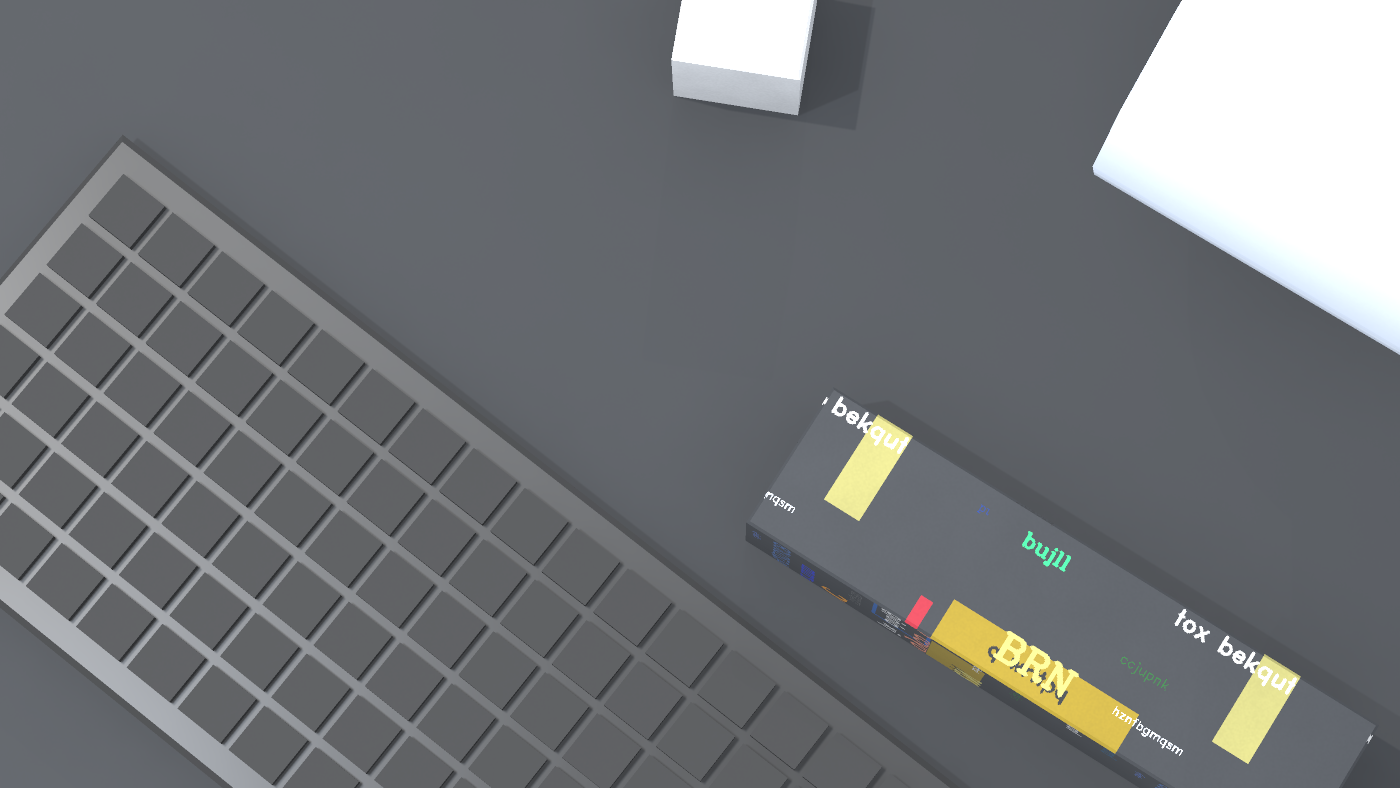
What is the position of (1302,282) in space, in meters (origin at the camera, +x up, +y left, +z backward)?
(0.021, -0.113, -0.607)

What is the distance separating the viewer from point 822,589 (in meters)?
0.948

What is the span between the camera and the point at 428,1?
0.984m

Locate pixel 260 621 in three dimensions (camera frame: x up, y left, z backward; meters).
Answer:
(-0.065, 0.126, -0.930)

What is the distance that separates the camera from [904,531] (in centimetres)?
91.5

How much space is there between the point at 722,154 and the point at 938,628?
0.163 meters

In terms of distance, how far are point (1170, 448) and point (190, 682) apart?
0.962 ft

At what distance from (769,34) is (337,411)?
6.56 inches

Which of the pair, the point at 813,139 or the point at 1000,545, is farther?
the point at 813,139

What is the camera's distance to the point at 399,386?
0.946 metres

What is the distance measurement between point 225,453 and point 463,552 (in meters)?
0.075

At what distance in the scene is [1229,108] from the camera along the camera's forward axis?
0.582 m

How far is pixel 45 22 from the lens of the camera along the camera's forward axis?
0.984 metres

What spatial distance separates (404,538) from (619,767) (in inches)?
3.57

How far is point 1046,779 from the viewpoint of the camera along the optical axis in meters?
0.936

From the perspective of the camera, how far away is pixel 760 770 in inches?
36.24

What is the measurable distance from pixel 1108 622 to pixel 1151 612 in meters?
0.012

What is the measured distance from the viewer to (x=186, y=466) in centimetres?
94.2

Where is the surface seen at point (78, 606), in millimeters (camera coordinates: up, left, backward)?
(-61, 178, -932)
